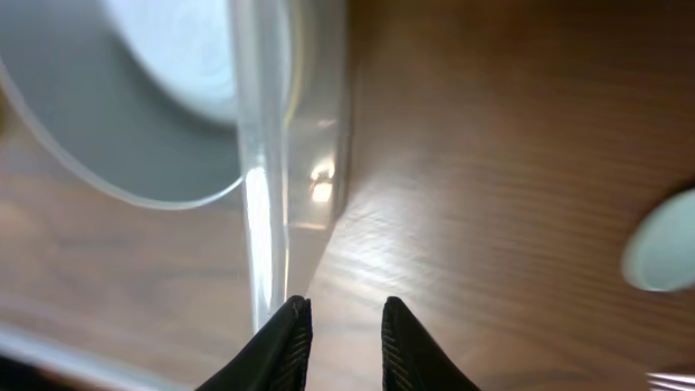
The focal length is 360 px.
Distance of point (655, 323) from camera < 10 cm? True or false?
false
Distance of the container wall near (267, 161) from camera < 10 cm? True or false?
false
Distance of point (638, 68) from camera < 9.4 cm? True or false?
false
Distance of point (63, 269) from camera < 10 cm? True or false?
false
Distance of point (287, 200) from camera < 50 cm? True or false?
true
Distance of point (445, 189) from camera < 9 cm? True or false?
false
